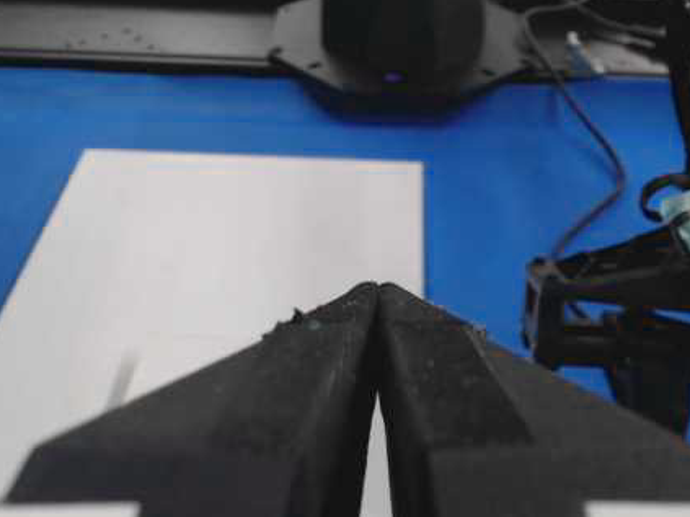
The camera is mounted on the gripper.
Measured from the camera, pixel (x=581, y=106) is 700 mm away.
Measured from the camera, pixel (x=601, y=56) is 762 mm away.
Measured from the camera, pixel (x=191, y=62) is 726 mm away.
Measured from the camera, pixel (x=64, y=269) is 537 mm away.
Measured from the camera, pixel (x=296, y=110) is 688 mm away.
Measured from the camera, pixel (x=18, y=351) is 485 mm away.
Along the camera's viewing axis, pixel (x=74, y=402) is 457 mm out.
